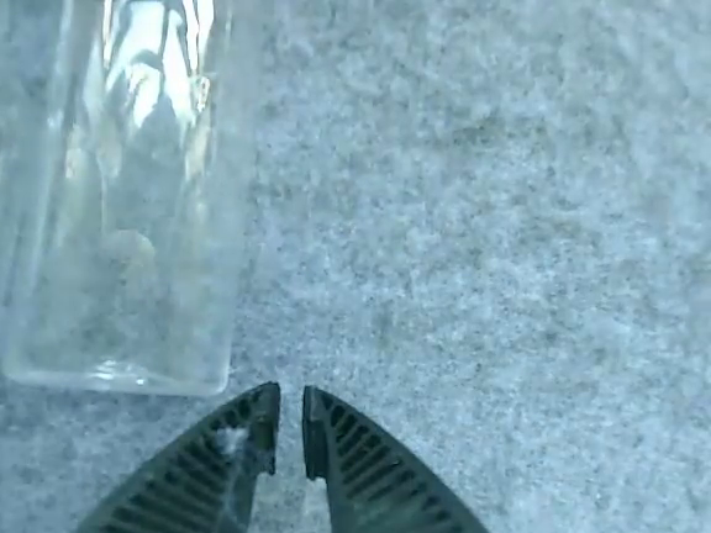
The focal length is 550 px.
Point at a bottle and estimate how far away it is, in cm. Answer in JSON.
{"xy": [125, 290], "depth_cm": 13.3}
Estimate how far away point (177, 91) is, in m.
0.140
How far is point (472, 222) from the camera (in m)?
0.142
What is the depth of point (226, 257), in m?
0.136
